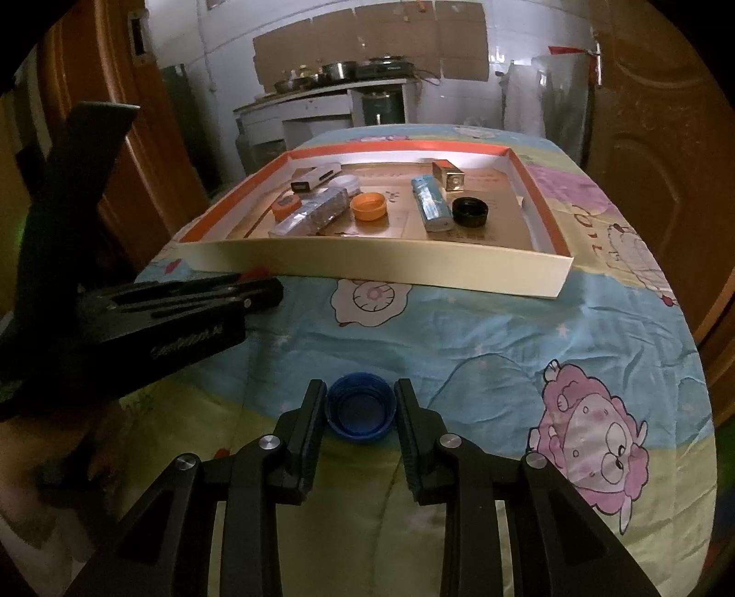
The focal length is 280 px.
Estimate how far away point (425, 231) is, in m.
0.211
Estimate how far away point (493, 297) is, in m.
0.157
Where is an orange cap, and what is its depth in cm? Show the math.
Pixel: (369, 205)
Edge pixels: (352, 212), (387, 201)
Apparent size = √((387 - 352)² + (212 - 201)²) = 37 px
Physical size ≈ 3.1 cm
Depth = focal length · physical size / apparent size = 280 · 3.1 / 37 = 23.5 cm
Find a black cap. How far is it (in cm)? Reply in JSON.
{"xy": [470, 211], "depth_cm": 21.5}
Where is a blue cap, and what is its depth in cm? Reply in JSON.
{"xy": [361, 410], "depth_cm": 11.8}
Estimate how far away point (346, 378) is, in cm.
12.2
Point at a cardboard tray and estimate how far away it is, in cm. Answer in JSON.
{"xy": [381, 267], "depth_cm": 17.2}
